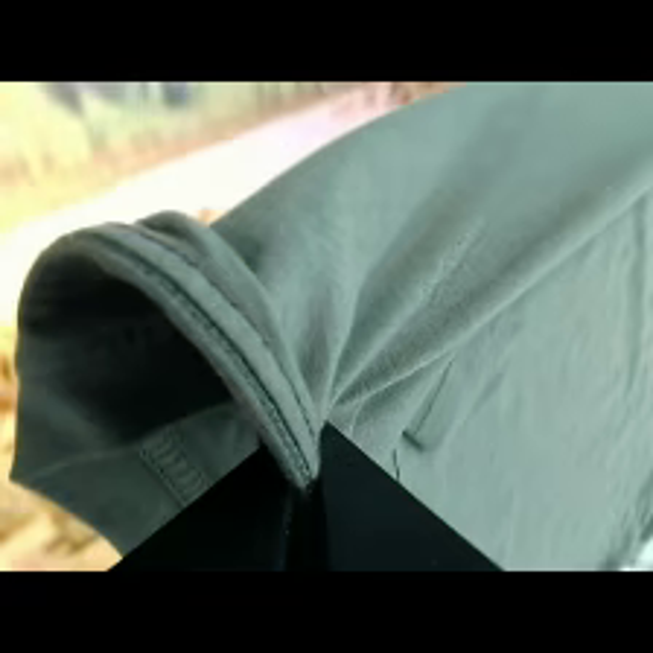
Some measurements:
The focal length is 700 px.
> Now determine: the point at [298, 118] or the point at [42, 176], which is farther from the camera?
The point at [298, 118].
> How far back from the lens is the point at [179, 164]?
243 mm.
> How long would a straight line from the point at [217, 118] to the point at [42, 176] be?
65 mm.
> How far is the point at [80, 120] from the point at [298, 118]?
85 mm.
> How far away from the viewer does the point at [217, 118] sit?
248 mm.
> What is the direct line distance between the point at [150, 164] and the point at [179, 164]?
11 mm.
